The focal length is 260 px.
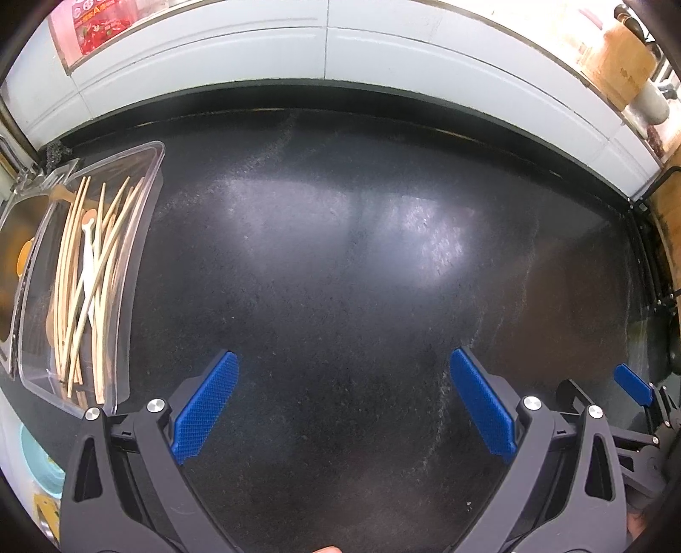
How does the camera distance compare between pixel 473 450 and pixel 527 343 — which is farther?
pixel 527 343

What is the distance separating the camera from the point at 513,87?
0.681 feet

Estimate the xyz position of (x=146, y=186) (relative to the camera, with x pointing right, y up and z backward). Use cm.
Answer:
(-17.5, 8.2, -17.9)

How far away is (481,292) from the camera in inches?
8.24

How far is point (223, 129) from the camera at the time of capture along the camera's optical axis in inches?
10.51

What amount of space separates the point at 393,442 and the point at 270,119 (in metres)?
0.357

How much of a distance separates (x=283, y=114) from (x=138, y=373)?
32.3cm

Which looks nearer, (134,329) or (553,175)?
(134,329)

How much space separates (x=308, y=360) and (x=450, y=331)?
0.113 metres

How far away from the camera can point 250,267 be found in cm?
20.3

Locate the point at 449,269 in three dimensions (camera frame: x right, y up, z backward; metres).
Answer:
(0.095, 0.006, -0.215)

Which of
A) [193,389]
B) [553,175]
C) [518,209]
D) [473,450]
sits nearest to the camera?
[193,389]

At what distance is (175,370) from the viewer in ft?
0.547

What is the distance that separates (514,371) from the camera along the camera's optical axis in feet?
0.601

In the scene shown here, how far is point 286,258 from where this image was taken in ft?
0.682

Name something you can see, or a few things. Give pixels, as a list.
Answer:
- clear plastic tray (128, 238)

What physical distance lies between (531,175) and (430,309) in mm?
279

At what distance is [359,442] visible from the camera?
0.159 metres
